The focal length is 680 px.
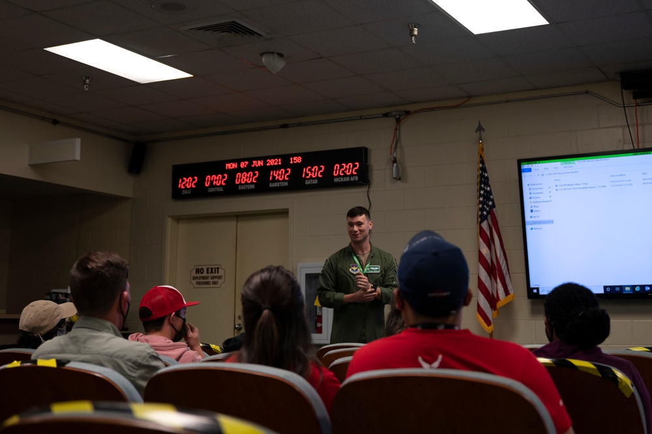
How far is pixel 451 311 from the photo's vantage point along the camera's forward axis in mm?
1524

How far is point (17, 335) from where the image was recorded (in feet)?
22.9

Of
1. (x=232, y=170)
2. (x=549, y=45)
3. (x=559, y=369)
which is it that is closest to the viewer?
(x=559, y=369)

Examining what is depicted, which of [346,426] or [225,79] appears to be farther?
[225,79]

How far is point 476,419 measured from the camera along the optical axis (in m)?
1.17

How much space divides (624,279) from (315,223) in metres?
2.82

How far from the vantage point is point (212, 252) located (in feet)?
24.0

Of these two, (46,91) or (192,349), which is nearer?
(192,349)

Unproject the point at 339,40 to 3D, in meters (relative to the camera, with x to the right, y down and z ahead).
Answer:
(0.10, -1.25, 4.81)

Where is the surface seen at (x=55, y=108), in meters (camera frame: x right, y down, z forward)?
(-2.60, -1.05, 6.50)

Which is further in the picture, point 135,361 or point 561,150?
point 561,150

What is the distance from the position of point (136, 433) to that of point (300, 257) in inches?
237

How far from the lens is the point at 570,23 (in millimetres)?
4523

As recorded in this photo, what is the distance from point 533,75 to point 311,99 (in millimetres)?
1966

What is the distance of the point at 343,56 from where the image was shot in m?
5.13

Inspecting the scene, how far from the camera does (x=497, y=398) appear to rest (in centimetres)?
115

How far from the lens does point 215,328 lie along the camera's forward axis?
716 centimetres

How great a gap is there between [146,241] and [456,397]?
666cm

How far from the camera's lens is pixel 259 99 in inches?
245

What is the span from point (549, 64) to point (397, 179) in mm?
1701

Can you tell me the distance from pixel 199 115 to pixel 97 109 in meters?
0.98

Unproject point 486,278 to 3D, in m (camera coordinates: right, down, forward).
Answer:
(1.35, 0.52, 5.71)

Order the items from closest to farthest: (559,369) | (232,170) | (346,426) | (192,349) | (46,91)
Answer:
1. (346,426)
2. (559,369)
3. (192,349)
4. (46,91)
5. (232,170)
